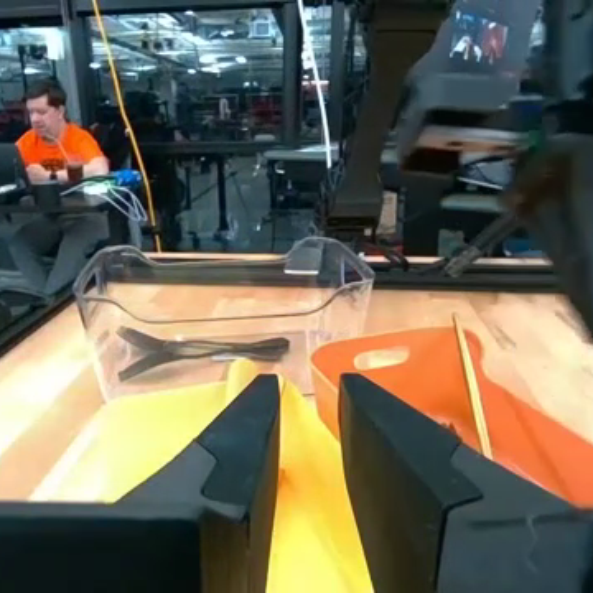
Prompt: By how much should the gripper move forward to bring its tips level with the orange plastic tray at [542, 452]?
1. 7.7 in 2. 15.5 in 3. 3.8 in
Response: 1.

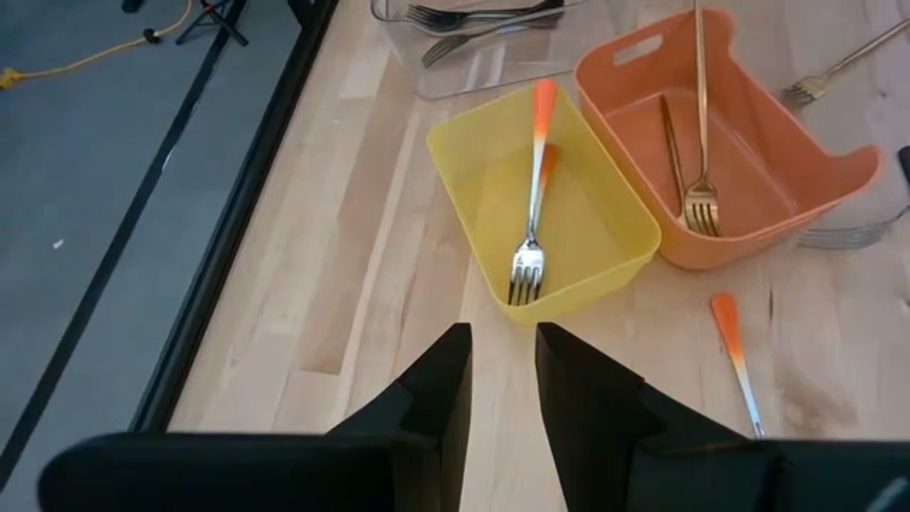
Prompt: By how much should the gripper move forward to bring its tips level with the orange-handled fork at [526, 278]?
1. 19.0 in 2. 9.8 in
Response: 2.

